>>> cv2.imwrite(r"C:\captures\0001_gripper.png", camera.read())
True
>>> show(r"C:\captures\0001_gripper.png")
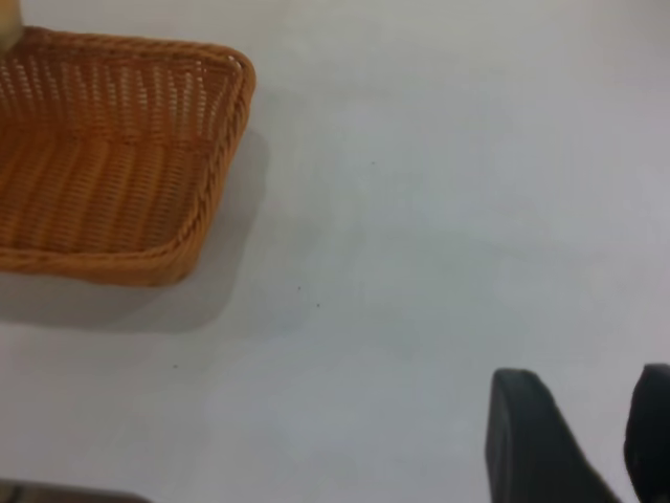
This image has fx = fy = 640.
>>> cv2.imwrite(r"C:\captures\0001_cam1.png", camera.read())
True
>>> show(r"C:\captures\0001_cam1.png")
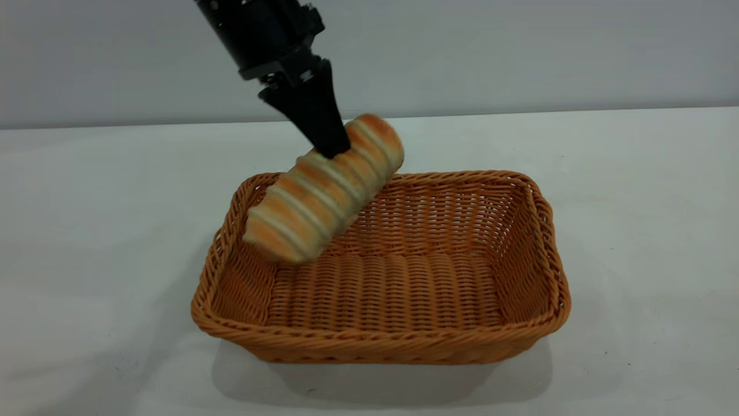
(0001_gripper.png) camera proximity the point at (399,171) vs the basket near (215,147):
The basket near (215,147)
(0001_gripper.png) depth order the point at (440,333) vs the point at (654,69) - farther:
The point at (654,69)
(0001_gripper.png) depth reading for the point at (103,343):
45 centimeters
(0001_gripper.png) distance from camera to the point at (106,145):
52 centimeters
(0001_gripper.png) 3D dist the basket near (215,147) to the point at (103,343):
16 centimeters
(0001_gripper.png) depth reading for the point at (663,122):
57 centimeters
